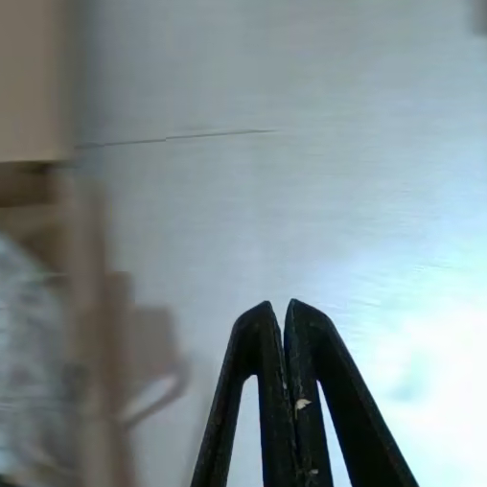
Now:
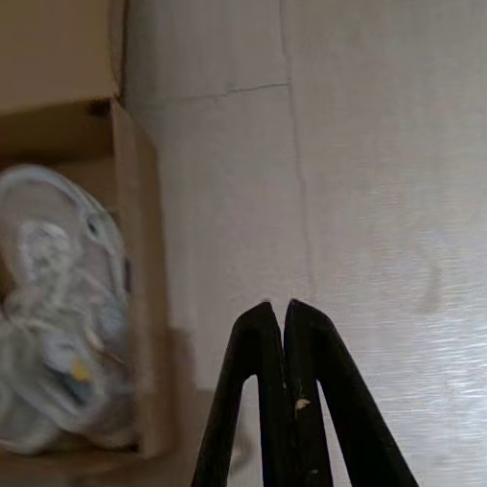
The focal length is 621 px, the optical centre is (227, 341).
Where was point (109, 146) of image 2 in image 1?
[48, 200]
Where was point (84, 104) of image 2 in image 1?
[21, 165]
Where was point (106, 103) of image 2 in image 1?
[48, 165]
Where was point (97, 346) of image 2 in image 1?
[38, 456]
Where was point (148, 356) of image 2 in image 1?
[99, 476]
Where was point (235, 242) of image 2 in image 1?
[196, 313]
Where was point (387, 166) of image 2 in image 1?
[369, 235]
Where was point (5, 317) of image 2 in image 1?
out of view
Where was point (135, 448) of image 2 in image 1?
out of view
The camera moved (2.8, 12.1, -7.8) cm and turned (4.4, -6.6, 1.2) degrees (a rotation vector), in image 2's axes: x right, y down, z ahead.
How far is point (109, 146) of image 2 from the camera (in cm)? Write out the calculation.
Same point in image 1: (48, 200)
Lens distortion: small
Without the rotation = (48, 200) rotated by (-4.4, 6.6, -1.2) degrees = (123, 255)
Disparity in y = 255 - 146 = 109 px
Pixels from centre = 255 - 341 = -86 px
Depth = (focal length · move down - pixels from centre · move ahead) / disparity = (621 · 12.1 - (-86) · (-7.8)) / 109 = (7514.1 - 670.8) / 109 = 6843.3 / 109 = 62.8 cm
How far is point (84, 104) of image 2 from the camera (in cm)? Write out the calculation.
Same point in image 1: (21, 165)
Lens distortion: small
Without the rotation = (21, 165) rotated by (-4.4, 6.6, -1.2) degrees = (98, 223)
Disparity in y = 223 - 104 = 119 px
Pixels from centre = 223 - 341 = -118 px
Depth = (focal length · move down - pixels from centre · move ahead) / disparity = (621 · 12.1 - (-118) · (-7.8)) / 119 = (7514.1 - 920.4) / 119 = 6593.7 / 119 = 55.4 cm
